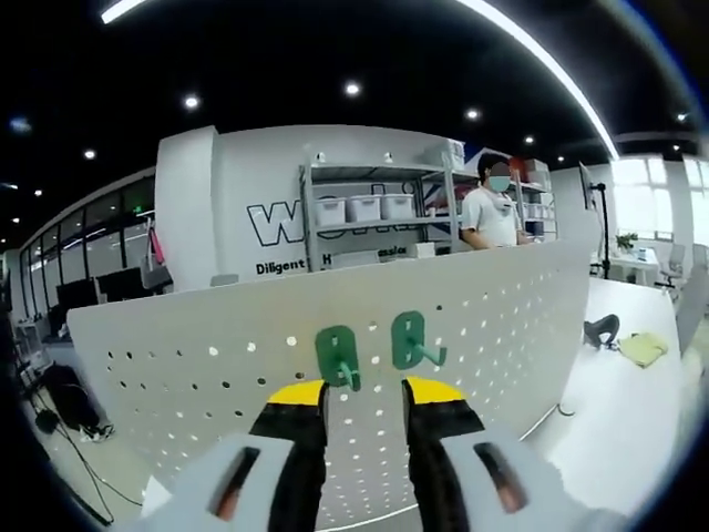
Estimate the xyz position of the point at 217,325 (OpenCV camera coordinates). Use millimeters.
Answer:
(-85, 32, 118)

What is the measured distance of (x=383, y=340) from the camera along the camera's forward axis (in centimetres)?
15.2

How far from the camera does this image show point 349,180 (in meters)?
2.474

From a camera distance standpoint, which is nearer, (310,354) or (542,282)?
(310,354)

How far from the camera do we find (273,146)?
226.6 cm

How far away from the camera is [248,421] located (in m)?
0.129

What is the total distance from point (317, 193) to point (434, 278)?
2.537 meters

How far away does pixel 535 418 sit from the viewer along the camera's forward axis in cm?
28.6

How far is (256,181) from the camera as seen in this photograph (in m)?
2.258

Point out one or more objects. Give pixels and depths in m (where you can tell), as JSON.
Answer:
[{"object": "yellowish cloth", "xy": [643, 349]}, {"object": "mask", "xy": [500, 183]}, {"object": "white pegboard mounting plate", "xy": [489, 323], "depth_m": 0.184}]

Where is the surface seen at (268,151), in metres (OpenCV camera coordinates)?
(-1.039, -1.356, 2.255)

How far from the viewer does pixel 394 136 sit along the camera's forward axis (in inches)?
107.68

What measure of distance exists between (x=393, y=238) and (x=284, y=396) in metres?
2.787

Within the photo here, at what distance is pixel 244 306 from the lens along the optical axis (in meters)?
0.122

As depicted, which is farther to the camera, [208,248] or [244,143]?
[244,143]

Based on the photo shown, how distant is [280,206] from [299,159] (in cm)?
59.8

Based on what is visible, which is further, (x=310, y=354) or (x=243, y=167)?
(x=243, y=167)

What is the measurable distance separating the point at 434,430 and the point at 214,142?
2779 mm
